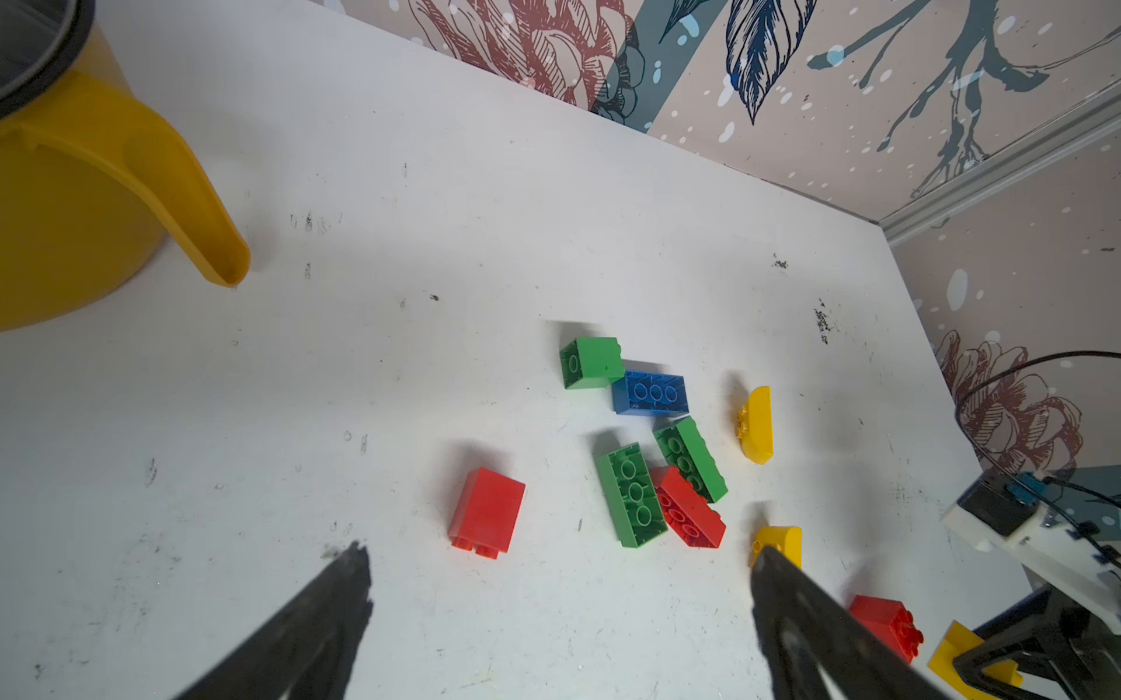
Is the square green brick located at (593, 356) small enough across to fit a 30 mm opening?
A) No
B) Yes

A

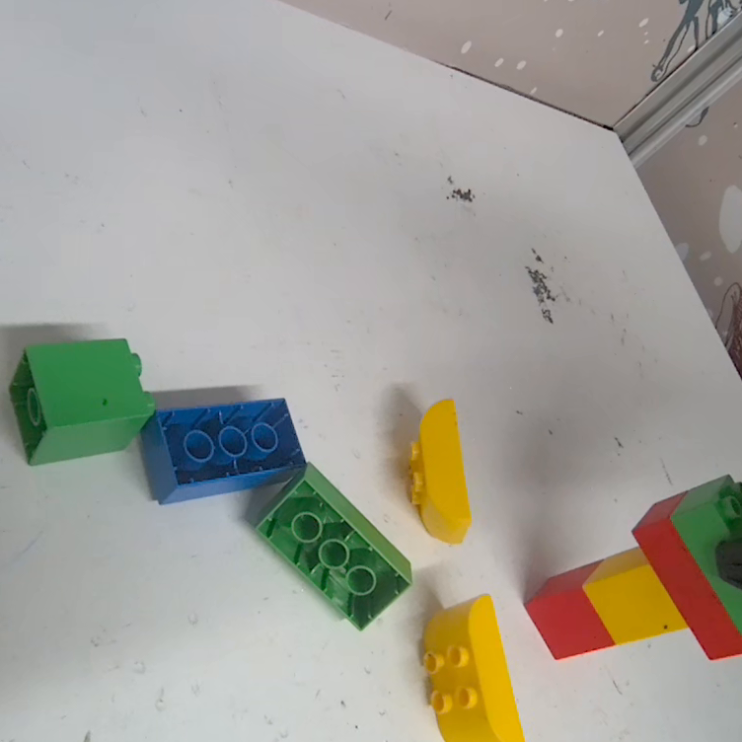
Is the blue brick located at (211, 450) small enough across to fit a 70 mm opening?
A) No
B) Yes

B

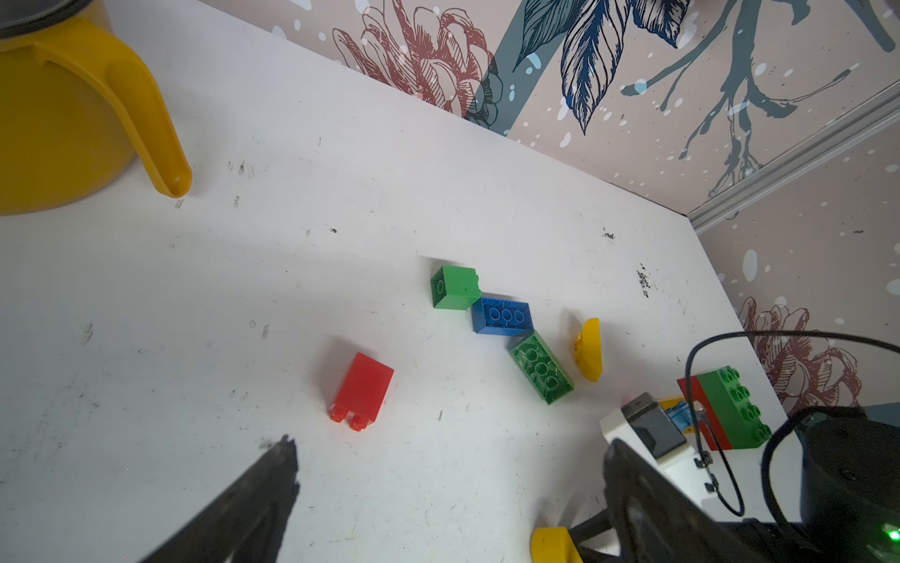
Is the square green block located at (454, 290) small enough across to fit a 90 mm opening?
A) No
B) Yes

B

